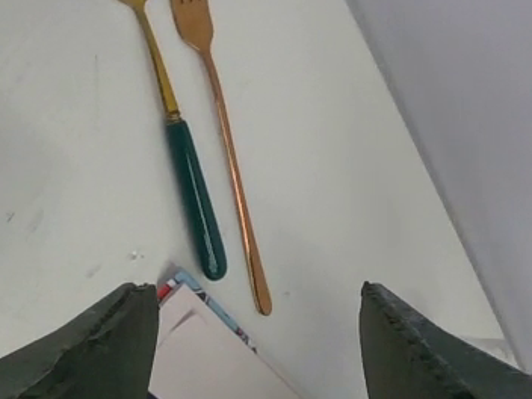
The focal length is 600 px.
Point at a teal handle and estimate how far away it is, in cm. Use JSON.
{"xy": [195, 195], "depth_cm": 29.3}
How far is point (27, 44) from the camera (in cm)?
23.5
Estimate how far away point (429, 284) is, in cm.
50.4
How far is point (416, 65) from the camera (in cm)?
44.4
